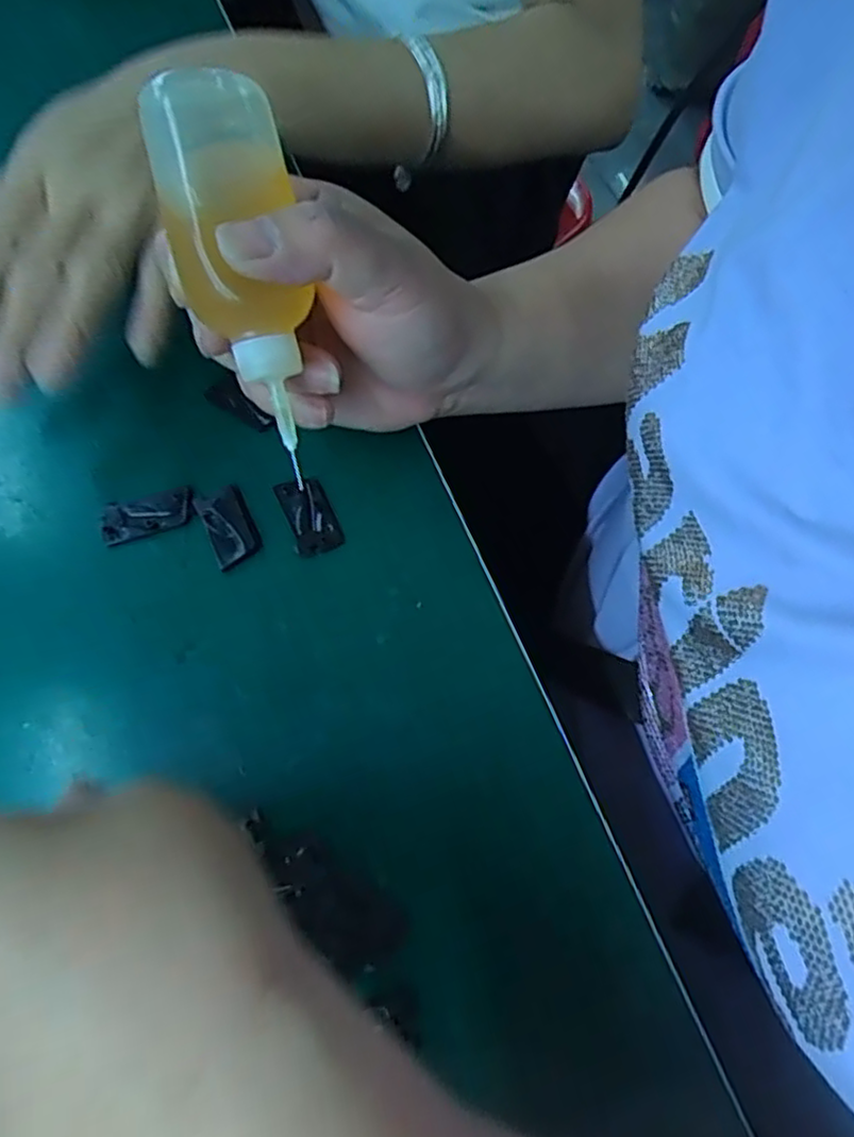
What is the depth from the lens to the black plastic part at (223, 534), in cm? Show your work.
Edge pixels: (197, 495), (228, 571)
True size parallel to the image plane ≈ 3.3 cm
Apparent size = sqrt((228 - 197)^2 + (571 - 495)^2) = 82 px
Focal length ≈ 730 px
Depth = focal length * true size / apparent size = 730 * 3.3 / 82 = 29.4 cm
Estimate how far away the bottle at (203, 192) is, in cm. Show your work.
Edge pixels: (208, 68), (301, 492)
True size parallel to the image plane ≈ 13.8 cm
Apparent size = sqrt((301 - 208)^2 + (492 - 68)^2) = 434 px
Depth = focal length * true size / apparent size = 730 * 13.8 / 434 = 23.2 cm
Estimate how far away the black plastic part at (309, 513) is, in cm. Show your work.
Edge pixels: (292, 481), (322, 555)
True size parallel to the image plane ≈ 3.2 cm
Apparent size = sqrt((322 - 292)^2 + (555 - 481)^2) = 80 px
Depth = focal length * true size / apparent size = 730 * 3.2 / 80 = 29.2 cm
